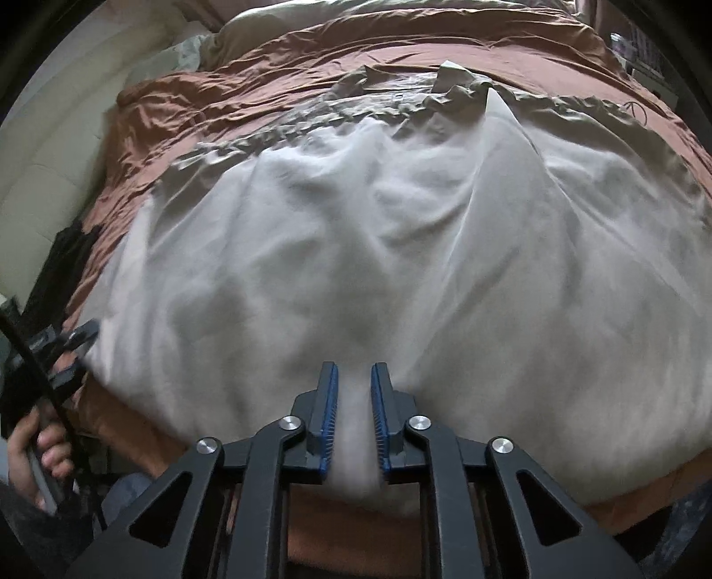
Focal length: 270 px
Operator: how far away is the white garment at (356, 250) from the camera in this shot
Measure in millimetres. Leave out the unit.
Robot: 148
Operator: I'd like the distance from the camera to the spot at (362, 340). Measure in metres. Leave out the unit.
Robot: 0.127
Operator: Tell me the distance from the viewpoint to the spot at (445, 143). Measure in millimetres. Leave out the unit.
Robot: 182
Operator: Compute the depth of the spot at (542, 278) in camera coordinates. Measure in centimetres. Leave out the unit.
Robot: 10.7
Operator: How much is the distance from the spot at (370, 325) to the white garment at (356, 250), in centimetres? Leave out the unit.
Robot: 4.2
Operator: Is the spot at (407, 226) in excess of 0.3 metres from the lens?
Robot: No.
